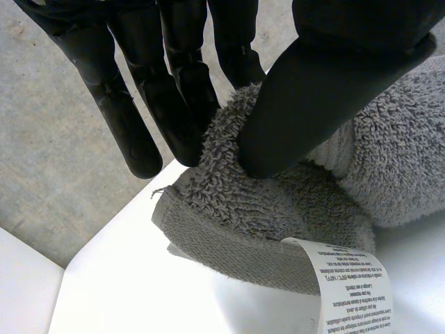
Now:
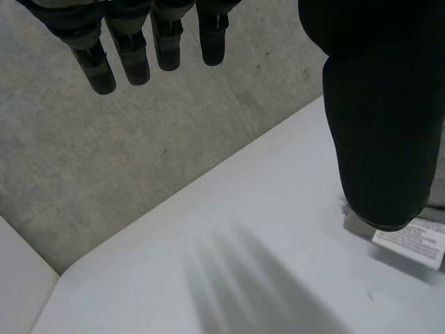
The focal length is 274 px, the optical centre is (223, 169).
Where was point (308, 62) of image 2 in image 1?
[265, 25]
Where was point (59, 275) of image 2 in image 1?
[63, 268]
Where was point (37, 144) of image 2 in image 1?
[14, 145]
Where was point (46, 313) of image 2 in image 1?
[61, 300]
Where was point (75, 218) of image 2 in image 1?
[68, 212]
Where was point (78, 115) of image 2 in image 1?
[50, 110]
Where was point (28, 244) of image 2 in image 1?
[26, 244]
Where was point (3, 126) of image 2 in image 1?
out of view
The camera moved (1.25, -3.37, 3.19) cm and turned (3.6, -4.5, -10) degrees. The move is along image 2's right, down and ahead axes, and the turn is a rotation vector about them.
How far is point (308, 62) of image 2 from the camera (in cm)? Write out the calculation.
In image 1: (265, 25)
Lens distortion: small
Without the rotation = (265, 25) rotated by (-3.6, 4.5, 10) degrees = (308, 55)
Disparity in y = 55 − 62 = -7 px, too small to triangulate
Depth by eye ≈ 71.7 cm
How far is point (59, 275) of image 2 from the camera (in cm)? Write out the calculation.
In image 1: (63, 268)
Lens distortion: small
Without the rotation = (63, 268) rotated by (-3.6, 4.5, 10) degrees = (72, 256)
Disparity in y = 256 − 275 = -19 px
Pixels from centre = 256 − 169 = 87 px
Depth = (focal length × move down − pixels from centre × move ahead) ÷ disparity = (274 × (-3.37) − 87 × 3.19) ÷ (-19) = (-923.38 − 277.53) ÷ (-19) = -1200.91 ÷ (-19) = 63.2 cm
